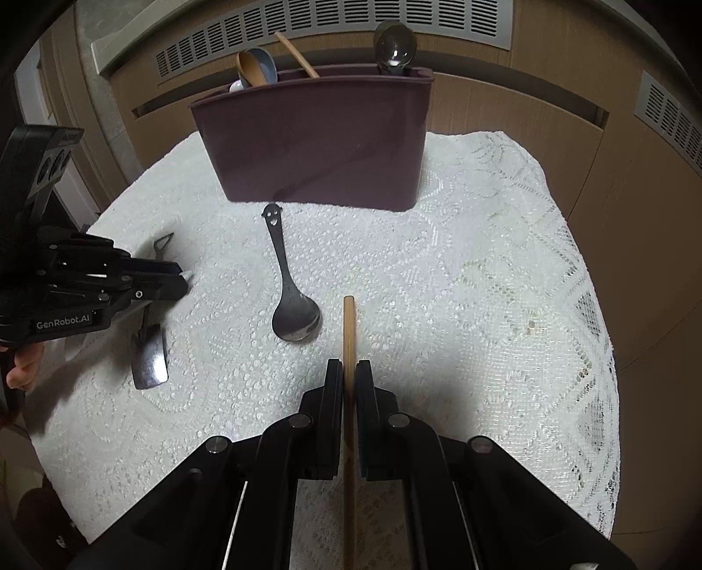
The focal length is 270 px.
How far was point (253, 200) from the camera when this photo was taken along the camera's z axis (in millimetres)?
221

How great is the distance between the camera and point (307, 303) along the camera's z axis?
5.97 inches

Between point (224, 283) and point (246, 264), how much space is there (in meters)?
0.021

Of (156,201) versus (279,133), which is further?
(156,201)

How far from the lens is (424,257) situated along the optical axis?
16.9 cm

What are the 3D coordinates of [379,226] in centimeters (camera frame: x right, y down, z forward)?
(2.2, -5.2, 19.0)

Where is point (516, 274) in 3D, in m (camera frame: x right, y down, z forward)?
(0.105, -0.015, 0.147)

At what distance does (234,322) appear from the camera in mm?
152

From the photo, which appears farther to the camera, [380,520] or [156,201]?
[156,201]

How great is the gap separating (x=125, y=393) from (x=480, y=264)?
0.248m

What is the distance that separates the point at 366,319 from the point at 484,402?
0.077 metres

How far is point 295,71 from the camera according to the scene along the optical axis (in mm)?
174

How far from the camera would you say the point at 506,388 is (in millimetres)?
113

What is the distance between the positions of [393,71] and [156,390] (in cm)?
28.0

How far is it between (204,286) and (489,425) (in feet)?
0.629

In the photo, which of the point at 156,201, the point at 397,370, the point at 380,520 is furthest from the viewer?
the point at 156,201

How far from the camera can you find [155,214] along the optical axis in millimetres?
238

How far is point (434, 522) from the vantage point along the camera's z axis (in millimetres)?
40

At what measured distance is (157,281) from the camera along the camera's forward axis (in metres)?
0.143

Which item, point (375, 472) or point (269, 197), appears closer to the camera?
point (375, 472)

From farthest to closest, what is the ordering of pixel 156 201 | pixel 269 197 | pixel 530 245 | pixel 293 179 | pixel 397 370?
pixel 156 201, pixel 269 197, pixel 293 179, pixel 530 245, pixel 397 370

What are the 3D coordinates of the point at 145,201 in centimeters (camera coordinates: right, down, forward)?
(-26.6, -12.5, 26.2)

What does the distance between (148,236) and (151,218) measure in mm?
37
